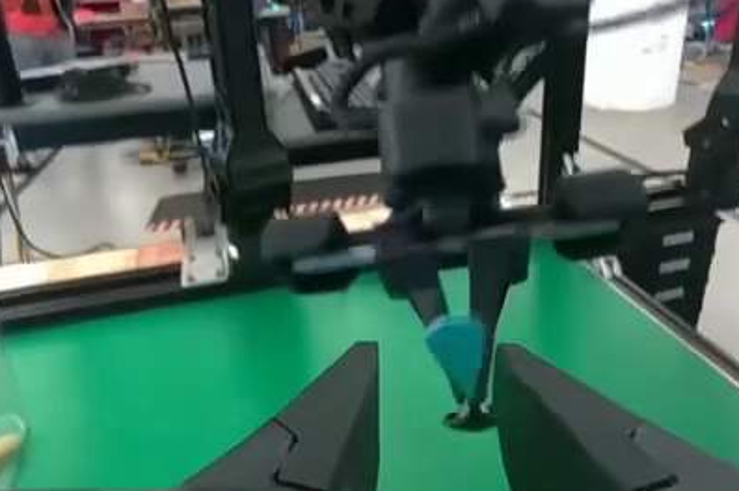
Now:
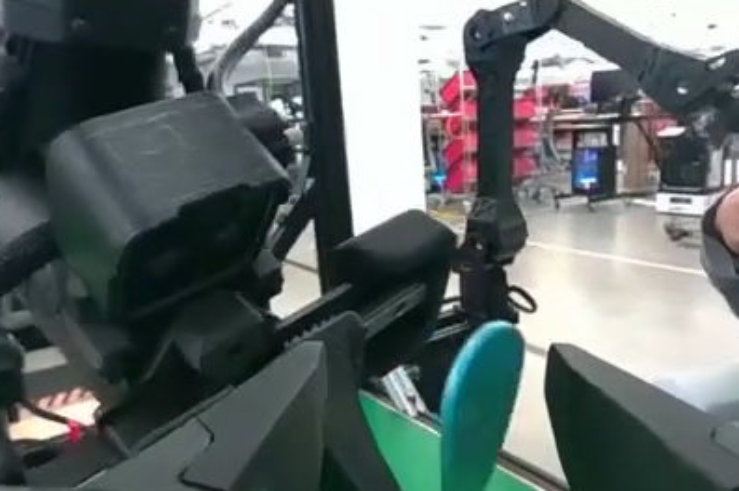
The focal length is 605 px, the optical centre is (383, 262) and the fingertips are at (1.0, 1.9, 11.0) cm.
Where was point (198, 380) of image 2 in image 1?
[429, 232]
